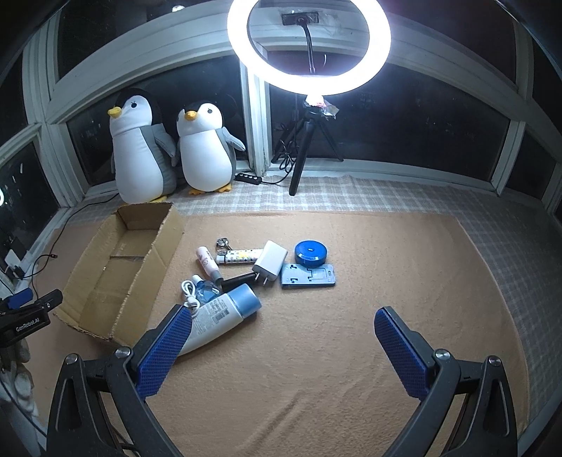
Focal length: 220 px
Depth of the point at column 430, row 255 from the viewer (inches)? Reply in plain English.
Relative to the camera, the point at column 430, row 255 sits at a depth of 13.0 inches.
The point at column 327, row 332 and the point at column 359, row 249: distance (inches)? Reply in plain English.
Between the point at column 327, row 332 and the point at column 359, row 249, the distance is 6.2 inches.
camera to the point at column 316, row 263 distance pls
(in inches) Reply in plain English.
By my estimate, the point at column 316, row 263 is 12.5 inches from the camera.
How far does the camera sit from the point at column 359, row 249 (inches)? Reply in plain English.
In this image, the depth of the point at column 359, row 249 is roughly 13.7 inches.
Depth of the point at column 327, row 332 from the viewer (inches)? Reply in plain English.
The picture puts the point at column 327, row 332 at a depth of 10.0 inches.
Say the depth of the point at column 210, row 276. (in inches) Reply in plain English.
From where the picture was taken, the point at column 210, row 276 is about 12.1 inches away.
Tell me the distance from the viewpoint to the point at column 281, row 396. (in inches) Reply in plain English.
In camera coordinates, the point at column 281, row 396 has a depth of 7.8 inches.
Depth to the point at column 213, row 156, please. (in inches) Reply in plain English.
Seen from the camera, the point at column 213, row 156 lies at a depth of 16.4 inches.
